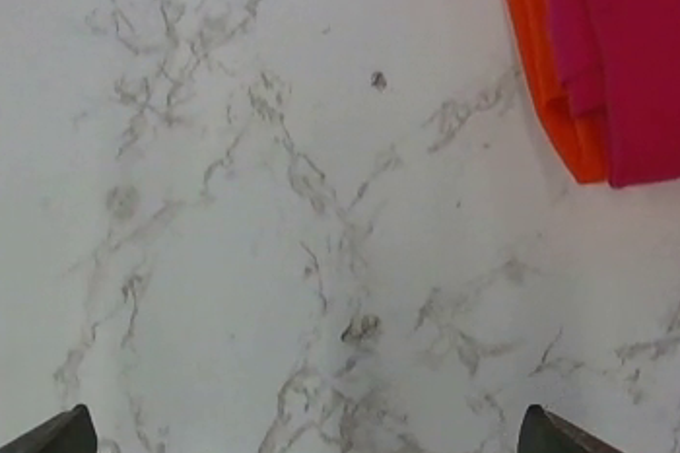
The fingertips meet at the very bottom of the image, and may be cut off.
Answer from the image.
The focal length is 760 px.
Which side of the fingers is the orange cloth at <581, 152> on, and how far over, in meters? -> Close to 0.073 meters to the right.
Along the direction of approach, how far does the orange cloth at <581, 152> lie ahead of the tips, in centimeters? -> That'd be 8.3 centimeters.
